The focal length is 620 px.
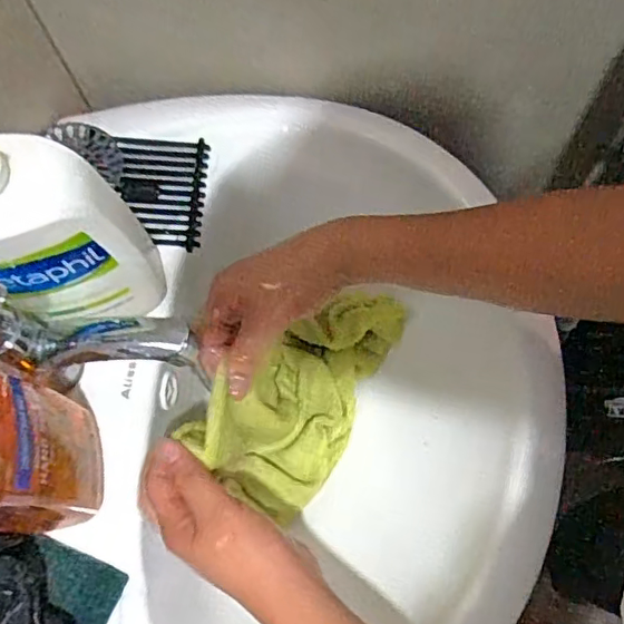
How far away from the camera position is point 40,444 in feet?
1.077

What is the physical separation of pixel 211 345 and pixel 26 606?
189 millimetres

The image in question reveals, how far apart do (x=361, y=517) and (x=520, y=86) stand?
377 mm

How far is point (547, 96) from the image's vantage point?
1.727 feet

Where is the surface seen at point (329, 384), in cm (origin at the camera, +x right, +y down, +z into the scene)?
(1.6, 6.2, 50.5)

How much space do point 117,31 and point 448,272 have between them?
32.2cm

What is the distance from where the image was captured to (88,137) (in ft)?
1.625

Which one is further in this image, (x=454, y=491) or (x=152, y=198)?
(x=152, y=198)

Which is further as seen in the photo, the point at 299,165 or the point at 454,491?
the point at 299,165

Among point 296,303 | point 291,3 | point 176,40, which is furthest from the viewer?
point 176,40

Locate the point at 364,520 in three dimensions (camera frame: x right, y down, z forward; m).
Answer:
(0.043, 0.166, 0.472)

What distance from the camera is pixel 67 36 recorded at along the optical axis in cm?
52.2

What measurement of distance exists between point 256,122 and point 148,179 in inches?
3.64

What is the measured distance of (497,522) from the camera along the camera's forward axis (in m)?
0.393

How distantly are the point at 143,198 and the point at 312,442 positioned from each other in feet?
0.730

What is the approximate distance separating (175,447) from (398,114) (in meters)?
0.358

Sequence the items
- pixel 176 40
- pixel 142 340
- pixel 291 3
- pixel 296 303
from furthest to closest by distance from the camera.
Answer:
pixel 176 40, pixel 291 3, pixel 296 303, pixel 142 340

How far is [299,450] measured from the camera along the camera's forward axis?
1.577ft

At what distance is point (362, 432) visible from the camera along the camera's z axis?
1.682 ft

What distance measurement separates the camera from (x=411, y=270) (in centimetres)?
39.0

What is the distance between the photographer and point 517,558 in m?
0.377

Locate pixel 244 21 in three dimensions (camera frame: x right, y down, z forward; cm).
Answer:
(-4.6, -21.0, 48.7)

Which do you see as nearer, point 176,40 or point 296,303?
point 296,303
